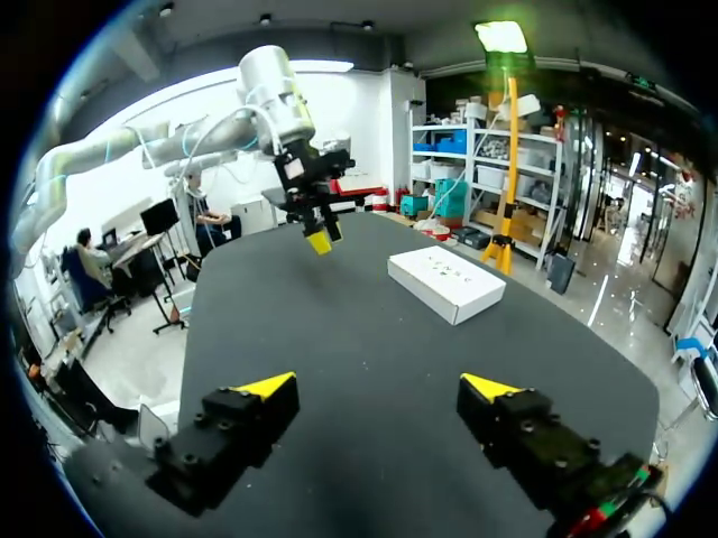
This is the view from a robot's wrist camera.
> Is pixel (509, 410) more distant from the camera than 0.045 m? Write 1 for yes and 0 for no.
1
> What depth does the camera see pixel (399, 177) at? Reply in plain English.
The camera is separated from pixel (399, 177) by 3.483 m.
> Which sits further from the lens, pixel (440, 147) or pixel (392, 411)? Reply in plain English.
Of pixel (392, 411) and pixel (440, 147), the one sitting further away is pixel (440, 147).
> Who is nearer to the camera, pixel (305, 174) or pixel (424, 151)? Reply in plain English.
Of pixel (424, 151) and pixel (305, 174), the one nearer the lens is pixel (305, 174).
> What's the distance from my viewpoint to pixel (297, 437)? Reply in plain English.
The depth of pixel (297, 437) is 0.216 m.
> In the actual world, pixel (509, 410) is how far from pixel (440, 147)? Reply in plain English.
The distance separating pixel (509, 410) and pixel (440, 147) is roughly 3.500 m.
> Between pixel (305, 174) and pixel (392, 411), how far is it? Reply in plain English.
Taking depth into account, pixel (392, 411) and pixel (305, 174) are 0.350 m apart.
